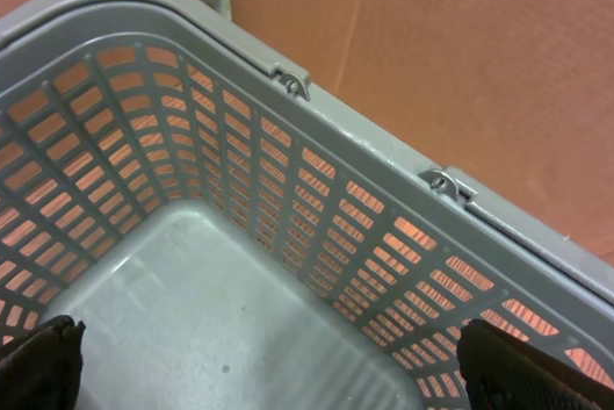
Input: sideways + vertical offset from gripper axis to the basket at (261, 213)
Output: left: 2.0 centimetres; down: 10.0 centimetres
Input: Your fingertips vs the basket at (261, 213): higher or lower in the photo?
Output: lower
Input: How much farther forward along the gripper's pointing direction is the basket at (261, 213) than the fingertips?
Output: approx. 26.9 centimetres
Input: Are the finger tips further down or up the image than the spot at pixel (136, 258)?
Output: down
